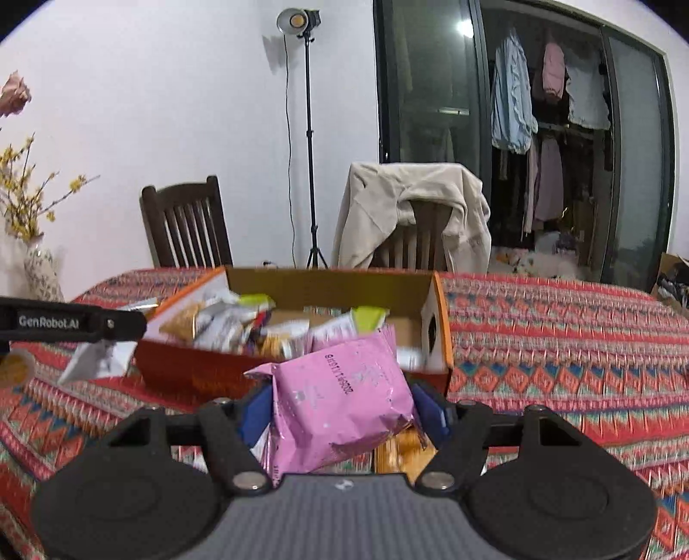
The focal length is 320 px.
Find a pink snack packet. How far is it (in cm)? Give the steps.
Position in the image: (340, 392)
Opposite edges: (271, 423), (406, 381)
Apparent span = √((406 - 271)² + (423 - 381)²) = 141 px
Physical span ≈ 5.7 cm
Depth = focal length · physical span / apparent span = 320 · 5.7 / 141 = 12.9 cm
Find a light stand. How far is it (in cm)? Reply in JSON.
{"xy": [308, 142], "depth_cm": 160.6}
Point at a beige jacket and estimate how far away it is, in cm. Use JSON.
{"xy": [426, 182], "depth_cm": 103.6}
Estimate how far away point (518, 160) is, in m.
2.50
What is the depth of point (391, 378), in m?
0.13
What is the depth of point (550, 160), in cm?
243.1
